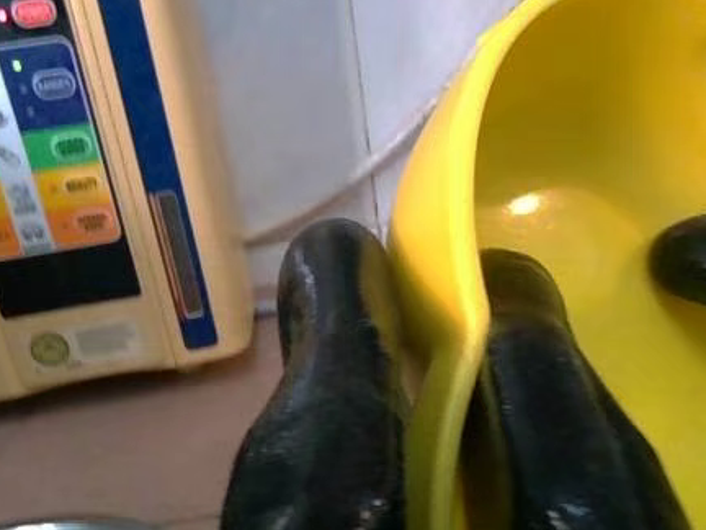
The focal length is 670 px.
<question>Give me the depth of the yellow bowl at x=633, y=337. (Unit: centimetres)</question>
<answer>14.3</answer>
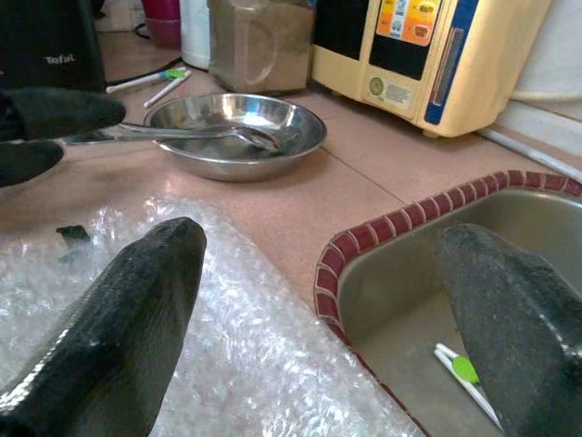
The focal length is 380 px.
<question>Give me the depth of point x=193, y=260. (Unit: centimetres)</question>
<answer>9.2</answer>
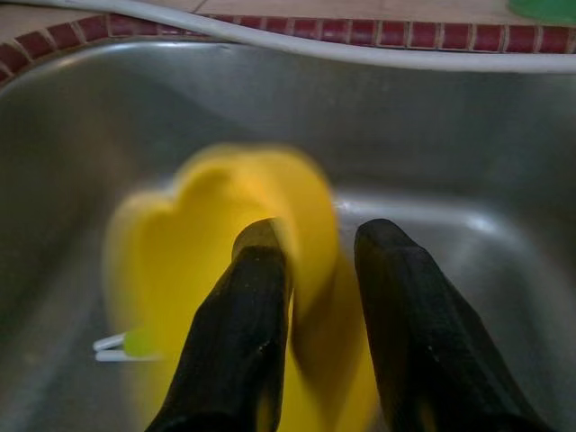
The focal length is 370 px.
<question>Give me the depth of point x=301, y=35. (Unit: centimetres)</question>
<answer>22.6</answer>
